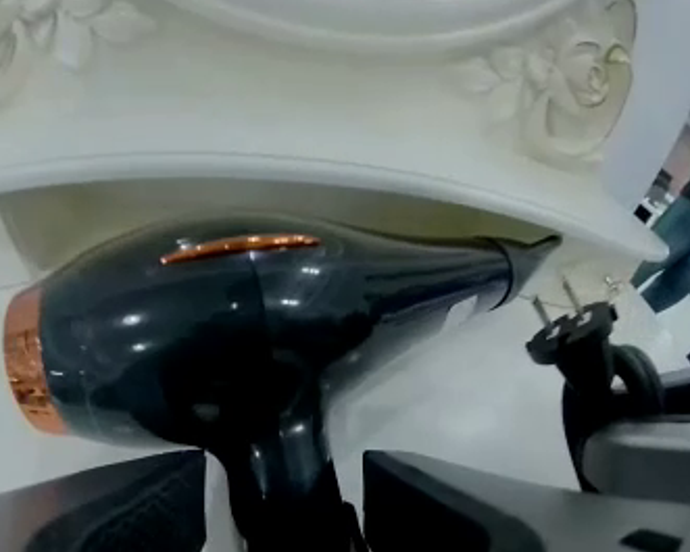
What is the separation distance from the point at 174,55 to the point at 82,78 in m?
0.071

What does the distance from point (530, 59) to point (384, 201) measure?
0.216 metres

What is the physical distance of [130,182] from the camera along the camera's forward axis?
0.125m

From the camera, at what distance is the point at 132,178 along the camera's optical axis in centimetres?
12.2

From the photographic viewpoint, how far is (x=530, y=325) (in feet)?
0.819

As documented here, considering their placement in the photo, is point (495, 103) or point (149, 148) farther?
point (495, 103)

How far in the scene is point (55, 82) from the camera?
15.1 cm

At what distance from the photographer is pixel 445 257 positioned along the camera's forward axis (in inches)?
5.91

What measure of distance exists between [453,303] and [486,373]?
8.3 centimetres

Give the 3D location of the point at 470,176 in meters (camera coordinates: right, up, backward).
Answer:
(0.076, 0.060, -0.186)

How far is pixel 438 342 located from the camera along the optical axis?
20.4cm

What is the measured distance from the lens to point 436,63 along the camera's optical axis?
227mm

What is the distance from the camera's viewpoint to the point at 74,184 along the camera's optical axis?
4.70 inches

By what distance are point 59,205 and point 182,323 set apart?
121 millimetres

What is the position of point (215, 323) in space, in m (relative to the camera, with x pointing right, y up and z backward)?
(-0.040, -0.015, -0.091)

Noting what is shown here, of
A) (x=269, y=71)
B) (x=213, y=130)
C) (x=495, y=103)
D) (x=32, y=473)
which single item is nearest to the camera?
(x=32, y=473)

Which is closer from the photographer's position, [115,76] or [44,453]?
[44,453]
